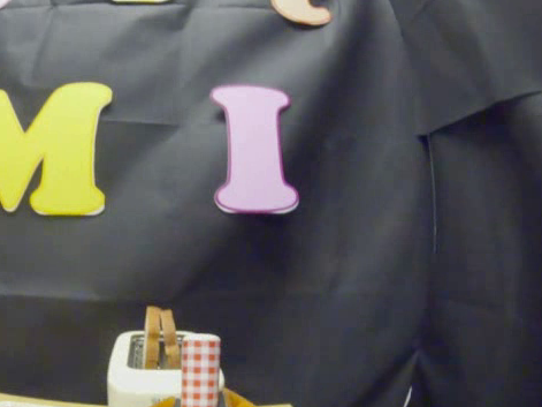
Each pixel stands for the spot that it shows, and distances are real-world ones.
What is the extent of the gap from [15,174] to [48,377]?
17.92 inches

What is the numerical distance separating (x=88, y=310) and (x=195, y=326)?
0.666 ft

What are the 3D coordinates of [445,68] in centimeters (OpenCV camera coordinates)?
(41.4, -36.4, 73.0)

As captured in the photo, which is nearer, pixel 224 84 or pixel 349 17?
pixel 224 84

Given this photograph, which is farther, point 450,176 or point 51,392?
point 450,176

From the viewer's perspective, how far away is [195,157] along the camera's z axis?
27.25 inches

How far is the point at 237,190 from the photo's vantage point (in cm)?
70.6

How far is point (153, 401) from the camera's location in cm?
28.4

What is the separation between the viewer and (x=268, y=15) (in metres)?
0.797

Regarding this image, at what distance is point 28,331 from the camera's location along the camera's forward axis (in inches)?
21.01

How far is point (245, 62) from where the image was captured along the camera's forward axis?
0.766m

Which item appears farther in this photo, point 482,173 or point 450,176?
point 450,176

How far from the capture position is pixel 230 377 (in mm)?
646

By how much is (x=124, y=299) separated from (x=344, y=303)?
1.444 ft

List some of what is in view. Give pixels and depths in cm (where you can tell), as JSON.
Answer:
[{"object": "toaster", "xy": [146, 376], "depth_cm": 30.6}, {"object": "spoon", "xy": [199, 406]}]

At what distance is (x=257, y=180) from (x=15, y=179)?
0.469m

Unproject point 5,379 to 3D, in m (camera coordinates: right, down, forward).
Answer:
(-0.499, 0.377, 0.494)

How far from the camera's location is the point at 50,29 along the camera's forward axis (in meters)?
0.627
